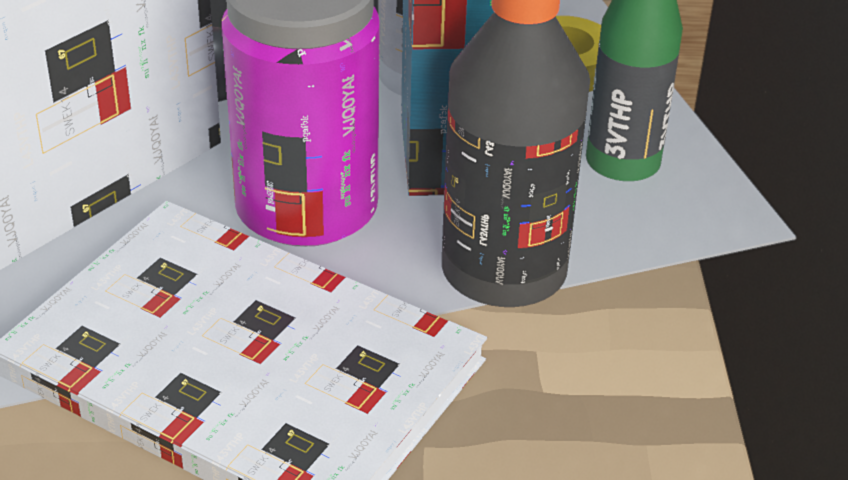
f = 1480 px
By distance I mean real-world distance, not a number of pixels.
Can you measure the spot at (x=353, y=309) to the spot at (x=211, y=366)?

~0.074 meters.

How much farther away does the spot at (x=220, y=119) sit than the spot at (x=567, y=232)?

~0.125 meters.

If you measured straight from the spot at (x=220, y=119) to the spot at (x=567, y=232) with a ruler, what would you get?

~0.233 meters.

Tell me the distance from the camera to the spot at (x=353, y=309).

~0.703 meters.

please estimate depth for the spot at (x=143, y=321)

~0.692 meters.

